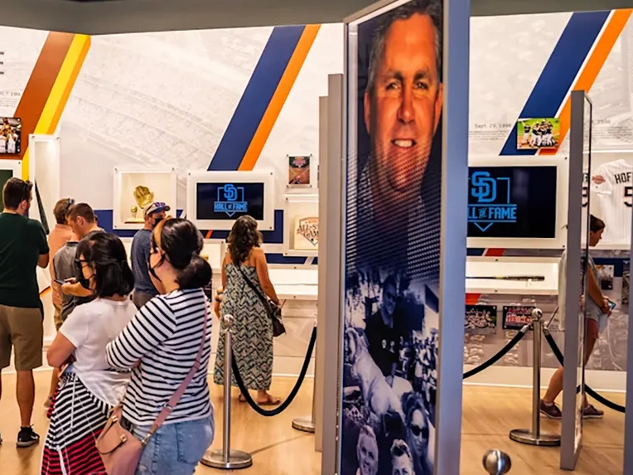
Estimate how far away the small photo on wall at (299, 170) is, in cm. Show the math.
Edge pixels: (299, 155), (299, 185)
Physical span ≈ 27.7 cm
Span in pixels = 185 − 155 = 30 px
Focal length ≈ 800 px
Depth = focal length × physical span ÷ span in pixels = 800 × 27.7 ÷ 30 = 738.7 cm
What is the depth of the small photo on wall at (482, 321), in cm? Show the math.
Edge pixels: (464, 319), (497, 319)
Physical span ≈ 29.1 cm
Span in pixels = 497 − 464 = 33 px
Depth = focal length × physical span ÷ span in pixels = 800 × 29.1 ÷ 33 = 705.5 cm
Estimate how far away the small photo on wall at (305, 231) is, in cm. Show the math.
Edge pixels: (306, 216), (307, 250)
Physical span ≈ 31.4 cm
Span in pixels = √((307 − 306)² + (250 − 216)²) = 34 px
Depth = focal length × physical span ÷ span in pixels = 800 × 31.4 ÷ 34 = 738.8 cm
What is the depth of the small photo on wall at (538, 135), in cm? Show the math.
Edge pixels: (516, 133), (560, 134)
Physical span ≈ 38.5 cm
Span in pixels = √((560 − 516)² + (134 − 133)²) = 44 px
Depth = focal length × physical span ÷ span in pixels = 800 × 38.5 ÷ 44 = 700.0 cm
